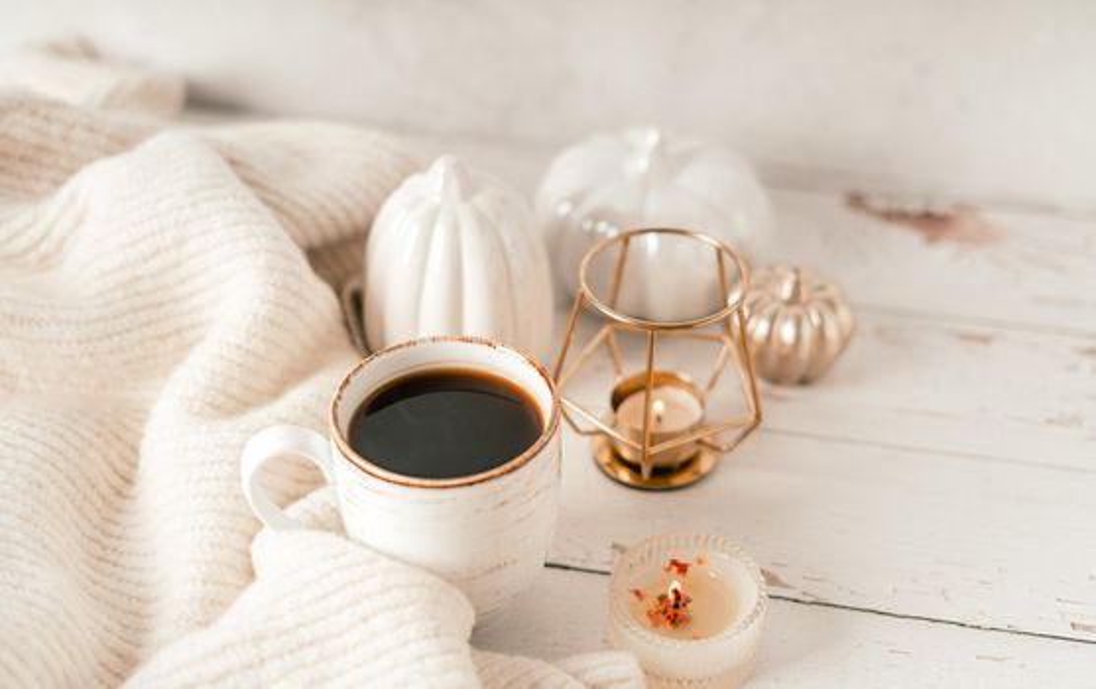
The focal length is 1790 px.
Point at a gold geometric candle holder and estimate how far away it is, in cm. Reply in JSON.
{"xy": [654, 390], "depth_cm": 76.0}
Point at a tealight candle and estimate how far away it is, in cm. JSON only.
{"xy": [664, 414], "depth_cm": 75.2}
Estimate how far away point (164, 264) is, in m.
0.742
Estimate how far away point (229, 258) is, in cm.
73.7
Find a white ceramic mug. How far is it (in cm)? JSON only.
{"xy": [435, 510], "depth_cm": 61.9}
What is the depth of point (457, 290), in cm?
74.7
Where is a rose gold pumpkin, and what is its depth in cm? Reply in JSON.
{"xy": [795, 323], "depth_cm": 76.7}
